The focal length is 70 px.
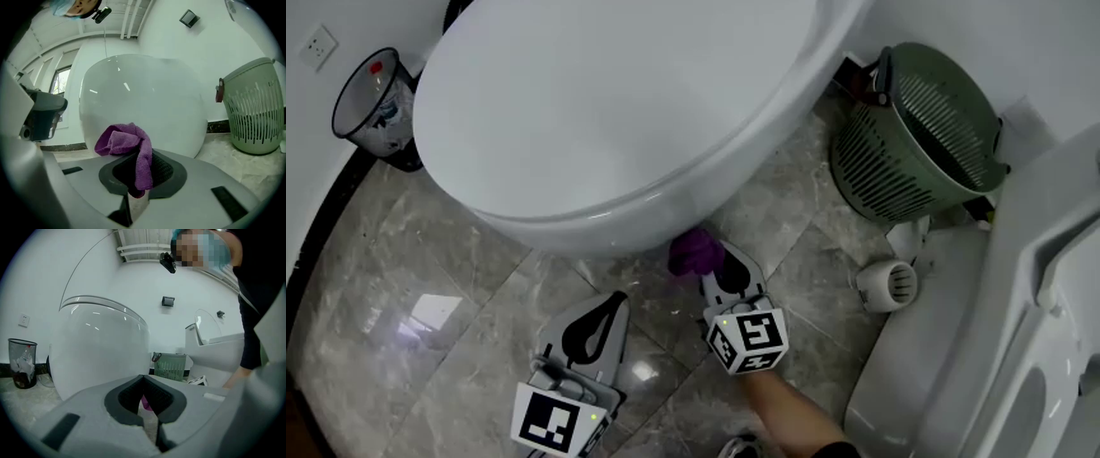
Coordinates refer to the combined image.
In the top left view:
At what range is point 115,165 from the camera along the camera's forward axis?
52 millimetres

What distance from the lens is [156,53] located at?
895 mm

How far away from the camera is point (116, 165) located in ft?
0.177

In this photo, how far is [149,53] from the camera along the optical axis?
1.066 metres

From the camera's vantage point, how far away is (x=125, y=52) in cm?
118.0
